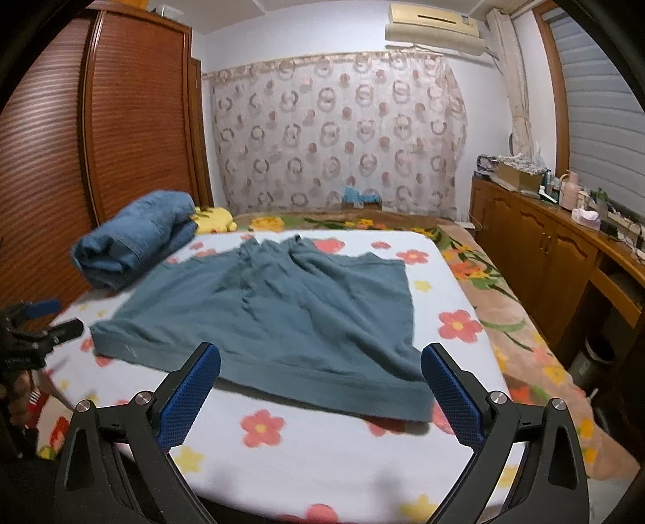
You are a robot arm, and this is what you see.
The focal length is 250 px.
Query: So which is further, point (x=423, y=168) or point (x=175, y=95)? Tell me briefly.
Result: From the camera's viewpoint, the farther of point (x=423, y=168) and point (x=175, y=95) is point (x=423, y=168).
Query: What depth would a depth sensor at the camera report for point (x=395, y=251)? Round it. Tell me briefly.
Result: From the viewpoint of this photo, point (x=395, y=251) is 0.4 meters away.
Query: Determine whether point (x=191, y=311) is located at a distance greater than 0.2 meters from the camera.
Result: yes
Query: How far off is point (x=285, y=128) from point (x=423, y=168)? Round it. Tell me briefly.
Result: A string stretched from point (x=423, y=168) to point (x=285, y=128) would measure 1.2 meters.
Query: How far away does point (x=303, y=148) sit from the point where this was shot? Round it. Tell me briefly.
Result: The estimated depth of point (x=303, y=148) from the camera is 2.0 meters.
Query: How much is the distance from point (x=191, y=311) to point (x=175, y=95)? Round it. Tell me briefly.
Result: Taking depth into account, point (x=191, y=311) and point (x=175, y=95) are 1.4 meters apart.
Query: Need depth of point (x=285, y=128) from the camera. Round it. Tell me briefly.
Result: Measured from the camera, point (x=285, y=128) is 1.9 meters away.
